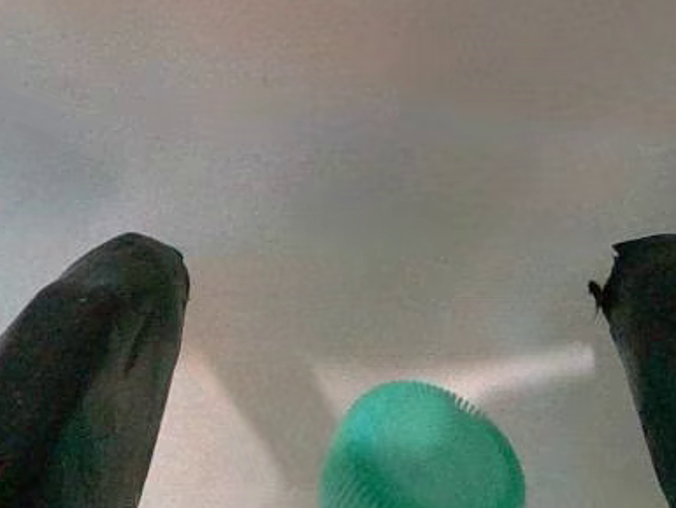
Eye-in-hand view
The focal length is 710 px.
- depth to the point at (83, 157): 9.5cm
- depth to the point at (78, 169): 9.6cm
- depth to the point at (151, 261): 8.9cm
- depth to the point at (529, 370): 10.3cm
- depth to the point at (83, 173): 9.7cm
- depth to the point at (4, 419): 6.1cm
